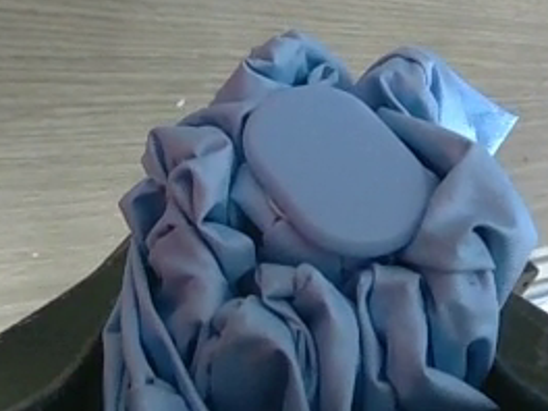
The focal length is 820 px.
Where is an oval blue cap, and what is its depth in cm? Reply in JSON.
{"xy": [324, 156], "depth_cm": 9.3}
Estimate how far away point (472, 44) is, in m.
0.358
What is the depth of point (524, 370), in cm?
7.7
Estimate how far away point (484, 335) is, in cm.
8.6
